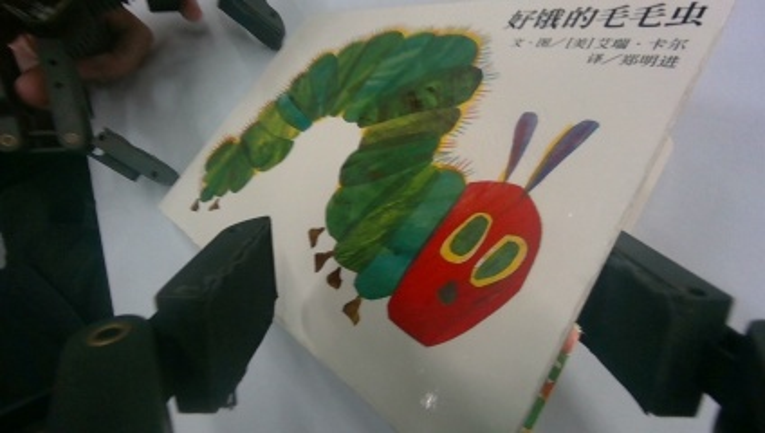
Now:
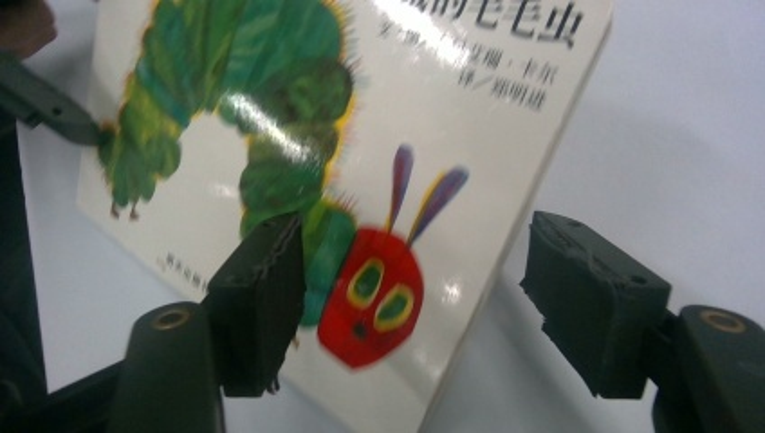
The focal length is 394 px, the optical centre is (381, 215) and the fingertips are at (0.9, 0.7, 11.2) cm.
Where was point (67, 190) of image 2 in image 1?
[149, 202]
